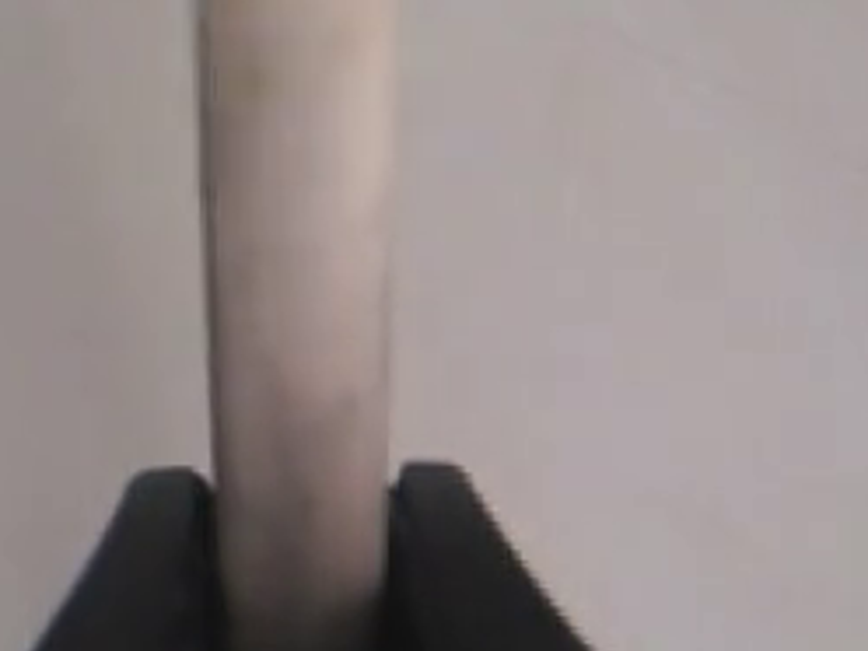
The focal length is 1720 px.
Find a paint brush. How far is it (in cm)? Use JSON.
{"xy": [302, 96], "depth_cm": 8.9}
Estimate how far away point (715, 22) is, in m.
0.446
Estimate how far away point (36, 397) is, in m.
0.375
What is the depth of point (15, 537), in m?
0.350
